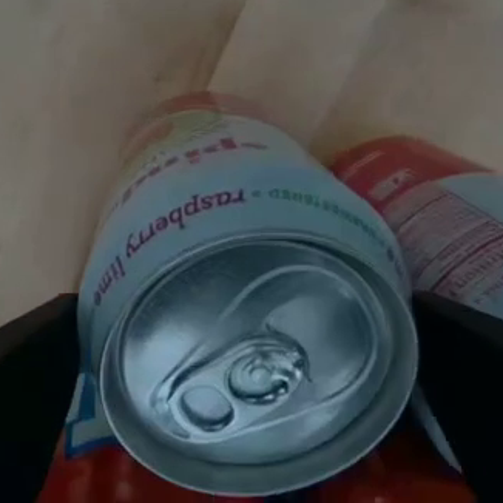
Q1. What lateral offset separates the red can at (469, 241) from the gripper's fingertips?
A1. 54 millimetres right, approximately.

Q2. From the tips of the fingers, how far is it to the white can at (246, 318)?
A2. Close to 20 millimetres.

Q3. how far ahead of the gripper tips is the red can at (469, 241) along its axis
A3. Approximately 11 millimetres.

